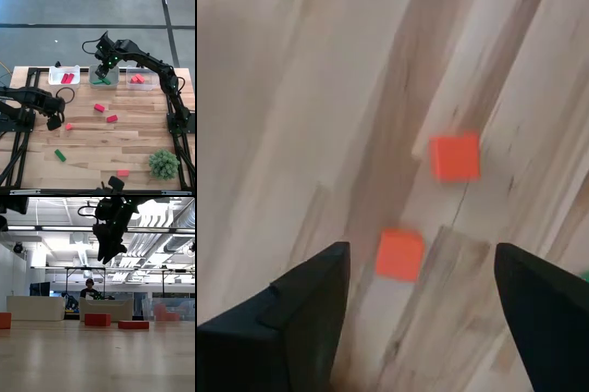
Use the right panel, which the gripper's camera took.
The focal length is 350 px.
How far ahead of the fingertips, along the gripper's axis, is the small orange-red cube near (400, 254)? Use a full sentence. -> Counting only the direction the gripper points, the small orange-red cube near (400, 254) is ahead of the jaw tips by 126 millimetres.
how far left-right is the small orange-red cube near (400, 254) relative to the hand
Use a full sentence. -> Taken left-right from the claw, the small orange-red cube near (400, 254) is located 8 millimetres left.
